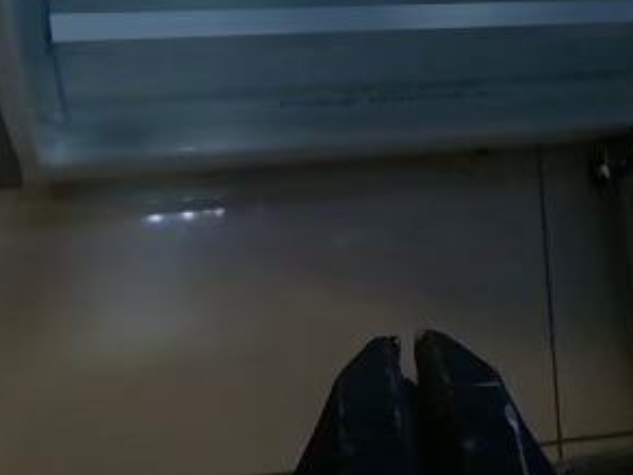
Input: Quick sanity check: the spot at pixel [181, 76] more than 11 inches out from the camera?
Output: yes
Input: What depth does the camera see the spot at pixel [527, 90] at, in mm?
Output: 611 millimetres
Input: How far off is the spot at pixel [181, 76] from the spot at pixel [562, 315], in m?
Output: 0.428 metres
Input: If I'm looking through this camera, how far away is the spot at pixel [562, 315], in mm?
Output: 771 millimetres
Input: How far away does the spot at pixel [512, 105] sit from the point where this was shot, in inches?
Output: 25.2 inches
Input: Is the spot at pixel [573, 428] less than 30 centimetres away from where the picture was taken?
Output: no
